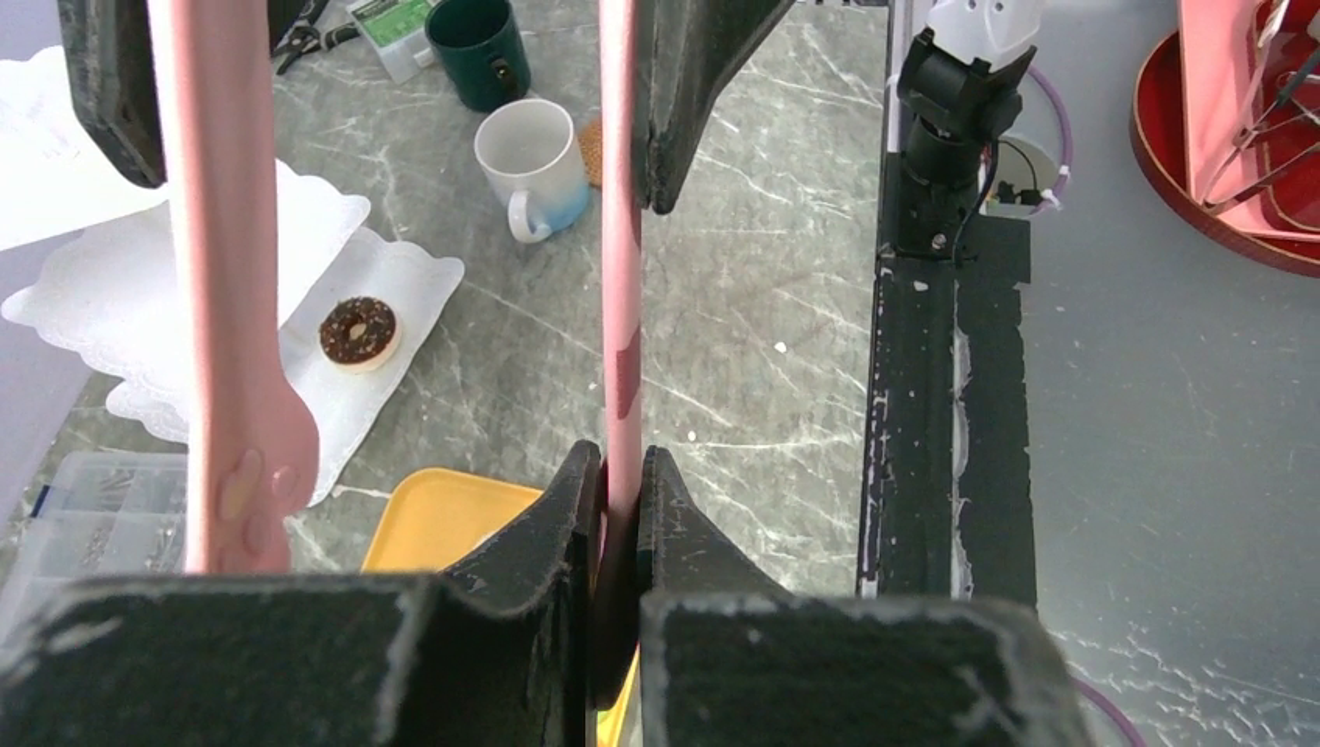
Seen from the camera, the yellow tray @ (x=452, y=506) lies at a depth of 53.3 centimeters.
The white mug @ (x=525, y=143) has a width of 8.0 centimeters.
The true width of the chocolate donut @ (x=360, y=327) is 6.6 centimeters.
